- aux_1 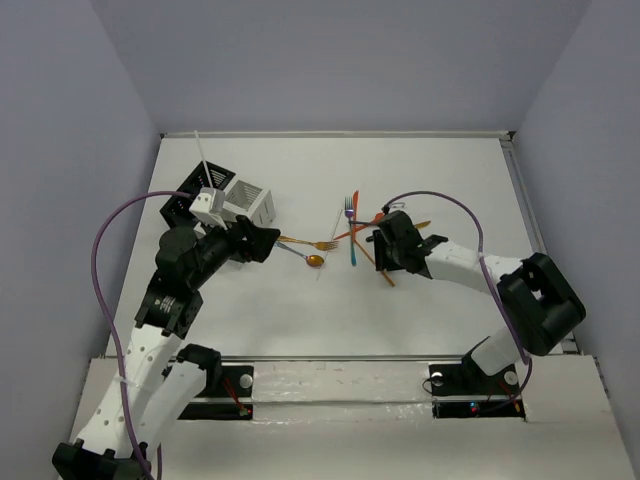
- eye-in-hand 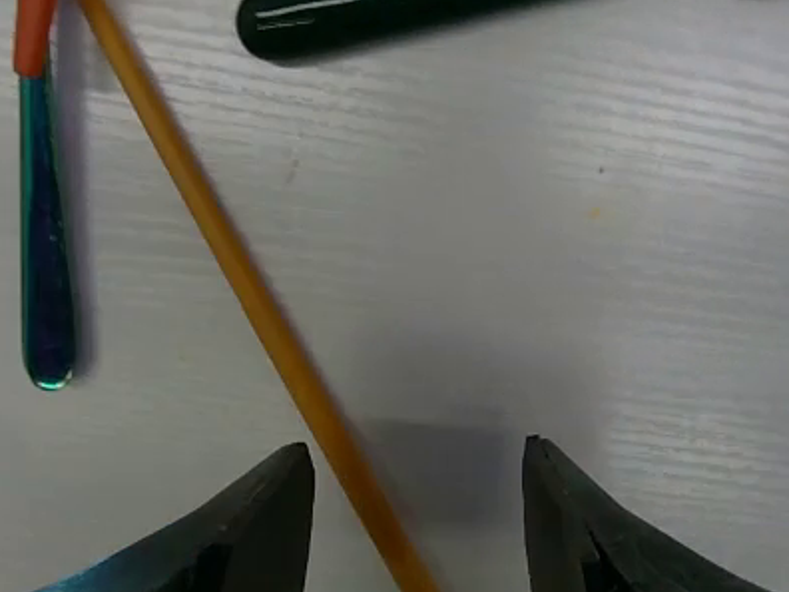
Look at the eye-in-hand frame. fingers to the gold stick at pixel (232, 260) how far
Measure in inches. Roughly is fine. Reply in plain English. 2 inches.
